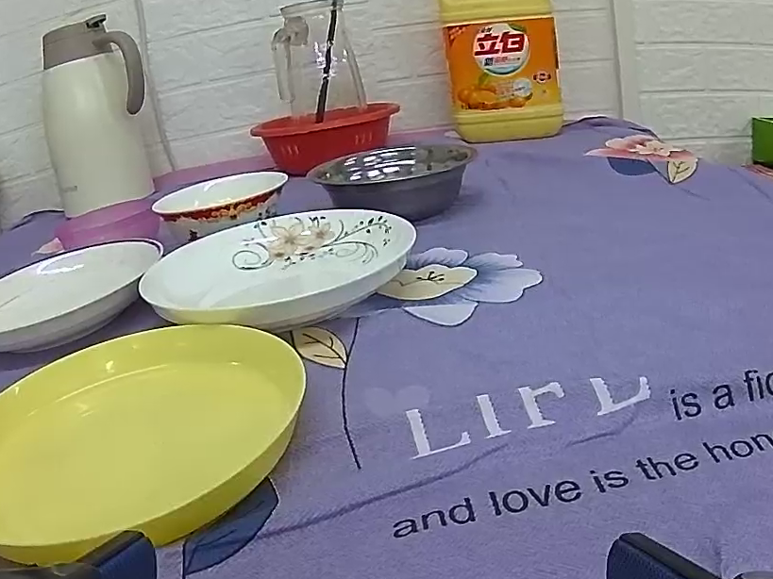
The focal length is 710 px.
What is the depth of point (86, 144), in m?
0.815
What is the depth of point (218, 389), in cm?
34.5
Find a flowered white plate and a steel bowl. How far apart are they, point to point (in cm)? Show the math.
Flowered white plate: at (294, 269), depth ~ 48.9 cm
Steel bowl: at (414, 180), depth ~ 53.3 cm
Difference in the image plane ~ 11.5 cm
Depth difference = 53.3 - 48.9 = 4.4 cm
Total distance = sqrt(difference in the image plane**2 + depth difference**2) = sqrt(11.5**2 + 4.4**2) = 12.3 cm
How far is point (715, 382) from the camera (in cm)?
27.5
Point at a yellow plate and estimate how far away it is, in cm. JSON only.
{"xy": [152, 431], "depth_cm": 31.8}
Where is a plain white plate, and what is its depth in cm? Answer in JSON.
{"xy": [42, 290], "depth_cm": 52.3}
